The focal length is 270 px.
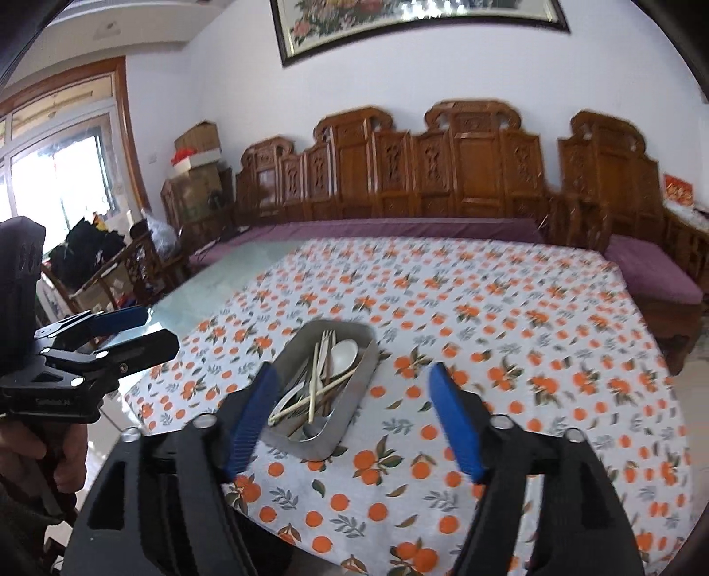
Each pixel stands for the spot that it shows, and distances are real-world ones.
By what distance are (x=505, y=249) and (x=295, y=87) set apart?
5.519ft

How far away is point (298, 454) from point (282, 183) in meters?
1.82

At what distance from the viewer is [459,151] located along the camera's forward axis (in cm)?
119.1

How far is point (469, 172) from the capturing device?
3.957ft

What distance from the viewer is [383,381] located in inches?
14.82

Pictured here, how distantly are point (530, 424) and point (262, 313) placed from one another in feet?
1.82

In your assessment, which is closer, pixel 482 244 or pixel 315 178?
pixel 482 244

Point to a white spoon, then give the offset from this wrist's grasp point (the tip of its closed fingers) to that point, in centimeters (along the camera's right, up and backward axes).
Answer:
(344, 353), offset (-1.3, -4.6, -27.7)

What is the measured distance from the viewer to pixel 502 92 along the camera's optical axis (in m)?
0.95

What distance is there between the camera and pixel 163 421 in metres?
0.35

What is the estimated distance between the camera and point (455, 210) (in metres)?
1.30

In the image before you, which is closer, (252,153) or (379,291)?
(379,291)

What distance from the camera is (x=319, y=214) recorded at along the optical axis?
168.7 centimetres

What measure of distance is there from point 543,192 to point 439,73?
2.745 feet

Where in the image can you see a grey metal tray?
[360, 382]

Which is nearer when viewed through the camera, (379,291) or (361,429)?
(361,429)

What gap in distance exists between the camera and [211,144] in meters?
1.81

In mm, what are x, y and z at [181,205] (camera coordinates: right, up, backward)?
(-1346, 735, -1744)

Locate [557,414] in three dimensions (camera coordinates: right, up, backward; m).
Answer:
(0.261, -0.147, -0.254)
